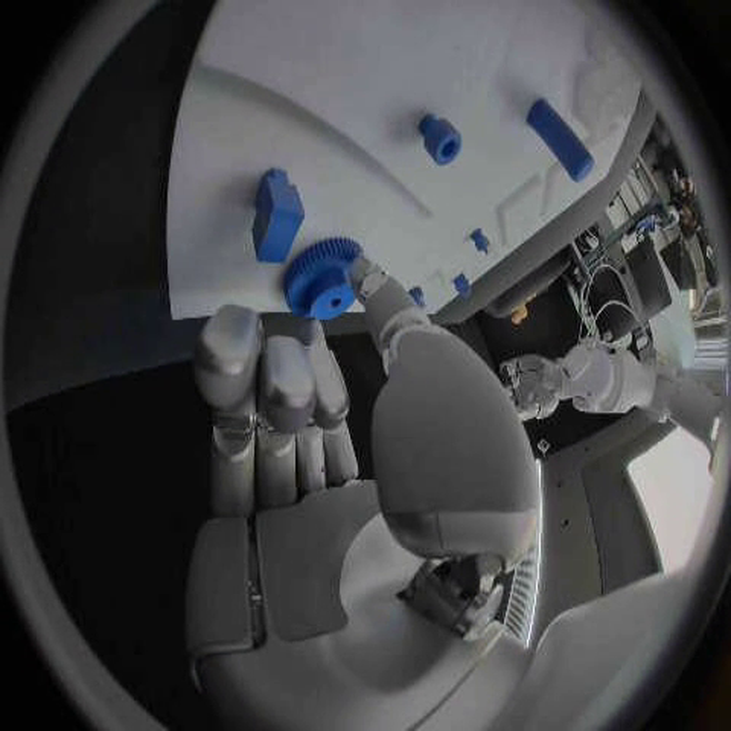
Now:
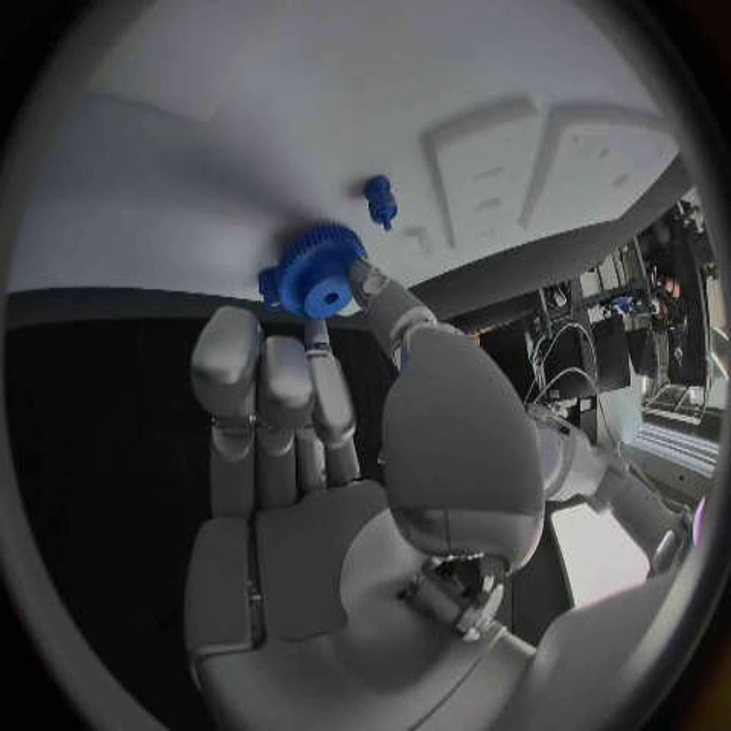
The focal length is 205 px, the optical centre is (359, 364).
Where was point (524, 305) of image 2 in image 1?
[561, 262]
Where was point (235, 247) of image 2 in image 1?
[406, 277]
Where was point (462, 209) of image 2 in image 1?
[510, 228]
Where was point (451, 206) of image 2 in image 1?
[506, 230]
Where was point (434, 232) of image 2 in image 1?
[495, 243]
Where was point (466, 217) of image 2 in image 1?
[512, 230]
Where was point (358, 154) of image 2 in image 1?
[472, 224]
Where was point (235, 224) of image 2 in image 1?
[413, 265]
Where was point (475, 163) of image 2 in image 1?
[517, 210]
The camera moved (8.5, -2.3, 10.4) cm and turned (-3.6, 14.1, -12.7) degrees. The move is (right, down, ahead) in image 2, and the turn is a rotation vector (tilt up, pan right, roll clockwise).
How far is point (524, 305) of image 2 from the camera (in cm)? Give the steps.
In image 1: (561, 262)
Lens distortion: too large to triangulate
Estimated depth ≈ 88.1 cm
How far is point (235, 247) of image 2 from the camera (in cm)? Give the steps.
In image 1: (406, 277)
Lens distortion: too large to triangulate
Estimated depth ≈ 9.7 cm
